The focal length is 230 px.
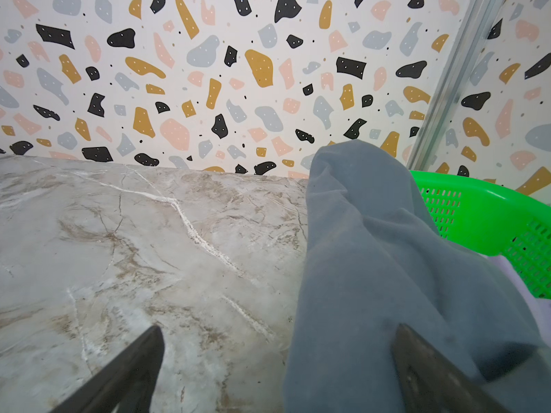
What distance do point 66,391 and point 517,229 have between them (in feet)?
1.520

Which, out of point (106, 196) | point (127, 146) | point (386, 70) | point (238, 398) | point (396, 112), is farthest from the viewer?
point (127, 146)

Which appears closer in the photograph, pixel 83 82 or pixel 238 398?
pixel 238 398

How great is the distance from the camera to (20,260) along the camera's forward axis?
26.5 cm

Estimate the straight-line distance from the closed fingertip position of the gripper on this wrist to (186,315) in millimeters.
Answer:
167

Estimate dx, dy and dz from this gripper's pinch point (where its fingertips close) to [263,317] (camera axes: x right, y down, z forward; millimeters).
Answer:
(-12, 54, 138)

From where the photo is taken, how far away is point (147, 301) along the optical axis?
0.237 meters

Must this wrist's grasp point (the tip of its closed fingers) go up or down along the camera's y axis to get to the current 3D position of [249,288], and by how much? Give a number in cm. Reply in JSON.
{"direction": "down", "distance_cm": 3.6}

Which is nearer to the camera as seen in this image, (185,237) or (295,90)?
(185,237)

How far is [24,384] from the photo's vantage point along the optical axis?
0.176 m

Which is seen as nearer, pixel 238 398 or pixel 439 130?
pixel 238 398

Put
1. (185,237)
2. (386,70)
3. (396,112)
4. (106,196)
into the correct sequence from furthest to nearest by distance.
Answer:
(396,112) → (386,70) → (106,196) → (185,237)

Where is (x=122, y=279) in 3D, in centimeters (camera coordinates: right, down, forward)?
(-16.6, 7.5, 25.6)

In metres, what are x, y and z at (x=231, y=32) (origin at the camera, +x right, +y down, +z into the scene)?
(-0.072, -0.269, 0.380)

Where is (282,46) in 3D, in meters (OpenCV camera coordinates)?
(0.012, -0.253, 0.389)

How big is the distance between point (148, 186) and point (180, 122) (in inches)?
5.31

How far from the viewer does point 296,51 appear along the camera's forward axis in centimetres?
39.2

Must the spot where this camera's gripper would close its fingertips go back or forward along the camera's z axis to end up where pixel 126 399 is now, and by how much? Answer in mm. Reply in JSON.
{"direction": "back", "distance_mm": 20}

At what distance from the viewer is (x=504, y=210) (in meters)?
0.276

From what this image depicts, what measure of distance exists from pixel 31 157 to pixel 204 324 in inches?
20.10

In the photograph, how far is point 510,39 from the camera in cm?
32.0

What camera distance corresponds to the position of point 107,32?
0.382m

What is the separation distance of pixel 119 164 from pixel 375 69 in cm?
51.2

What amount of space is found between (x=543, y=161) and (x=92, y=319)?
52.1 cm

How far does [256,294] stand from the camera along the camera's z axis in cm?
25.3

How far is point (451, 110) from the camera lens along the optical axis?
40.8 cm
